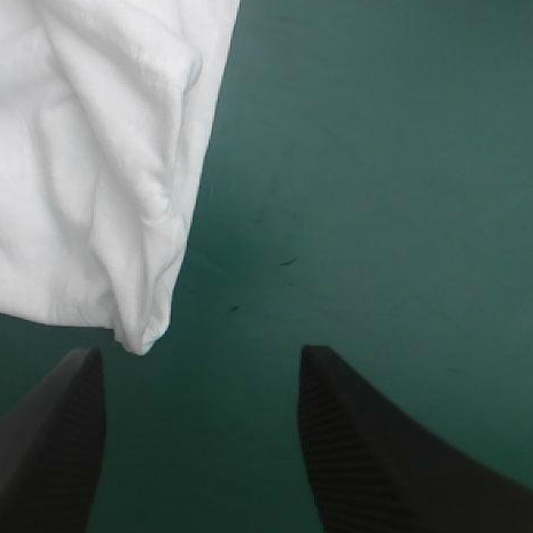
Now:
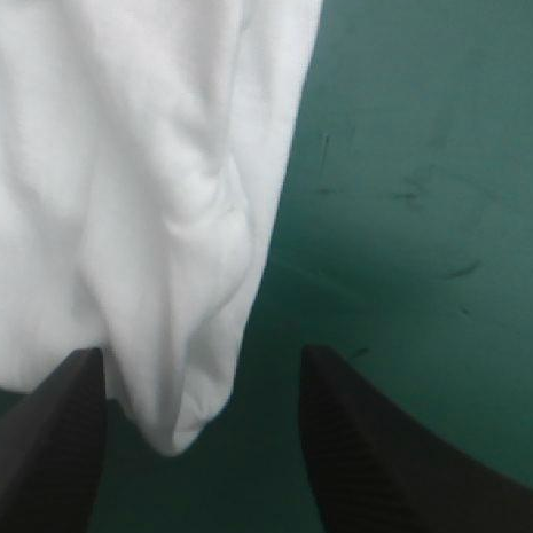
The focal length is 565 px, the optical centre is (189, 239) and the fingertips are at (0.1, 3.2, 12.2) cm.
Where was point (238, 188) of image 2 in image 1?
[177, 205]
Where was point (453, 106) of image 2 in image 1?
[279, 172]
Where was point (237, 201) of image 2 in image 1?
[178, 210]
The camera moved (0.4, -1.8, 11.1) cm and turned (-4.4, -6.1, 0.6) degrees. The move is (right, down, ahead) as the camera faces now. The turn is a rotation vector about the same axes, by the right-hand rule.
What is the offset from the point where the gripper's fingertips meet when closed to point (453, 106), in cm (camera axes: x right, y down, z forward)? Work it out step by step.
Same point in image 1: (279, 172)
Lens distortion: small
With the camera's turn undone = (279, 172) rotated by (4.4, 6.1, -0.6) degrees = (343, 124)
Shift in x = 343 − 453 = -110 px
Pixels from centre = 343 − 189 = 154 px
Depth = (focal length × move right − pixels from centre × move ahead) ÷ shift = (565 × 0.4 − 154 × 11.1) ÷ (-110) = (226 − 1709.4) ÷ (-110) = -1483.4 ÷ (-110) = 13.5 cm
Right of the camera = (x − centre x) × depth ÷ focal length = (453 − 189) × 13.5 ÷ 565 = 6.3 cm
Down from the camera = (y − centre y) × depth ÷ focal length = (106 − 239) × 13.5 ÷ 565 = -3.2 cm
Offset = (right, down, depth) − fingertips = (6.3, -3.2, 13.5) − (0.1, 3.2, 12.2) = (6.2, -6.4, 1.3) cm
If I closed now, would that point be between the fingertips? no
